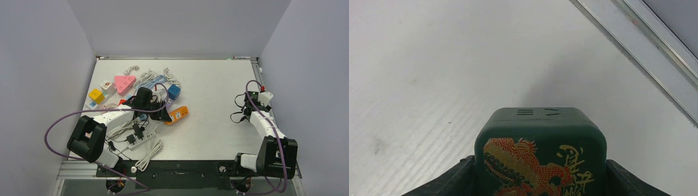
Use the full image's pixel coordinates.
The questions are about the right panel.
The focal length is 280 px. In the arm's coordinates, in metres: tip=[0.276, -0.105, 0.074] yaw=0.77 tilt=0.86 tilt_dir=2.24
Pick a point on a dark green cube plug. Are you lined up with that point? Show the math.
Dark green cube plug: pixel (533, 135)
Where the gripper would land if lowered straight down: (540, 162)
Offset right in the picture ≈ -0.006 m
Offset up in the picture ≈ 0.015 m
Picture right, in the arm's axes = (cos(yaw), sin(yaw)) = (cos(0.77), sin(0.77)) = (0.718, 0.696)
Picture up, in the arm's axes = (-sin(yaw), cos(yaw)) = (-0.696, 0.718)
Move = offset right · picture right + offset up · picture up = -0.006 · (0.718, 0.696) + 0.015 · (-0.696, 0.718) = (-0.015, 0.007) m
New position = tip + move = (0.276, -0.105) + (-0.015, 0.007) = (0.261, -0.098) m
Distance to move = √((-0.015)² + 0.007²) = 0.017 m
Lined up (within 0.02 m)? 0.017 < 0.02, so yes
